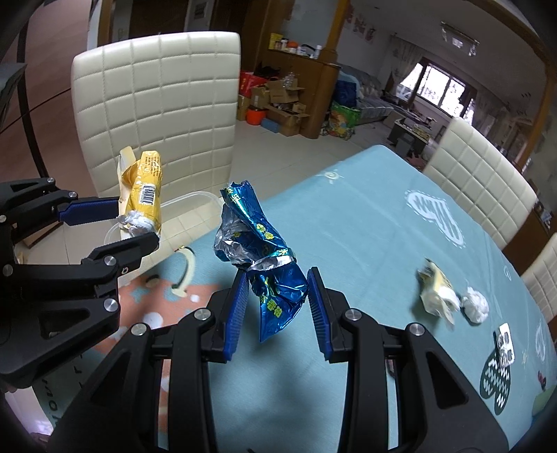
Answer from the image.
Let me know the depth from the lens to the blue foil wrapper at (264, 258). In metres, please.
~0.114 m

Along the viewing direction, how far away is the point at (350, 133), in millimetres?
~2439 mm

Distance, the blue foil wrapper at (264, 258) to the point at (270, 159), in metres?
~1.723 m

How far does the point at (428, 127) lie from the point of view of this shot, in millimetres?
~3053 mm

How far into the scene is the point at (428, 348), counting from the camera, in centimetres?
~5.2 cm

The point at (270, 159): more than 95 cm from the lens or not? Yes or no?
yes

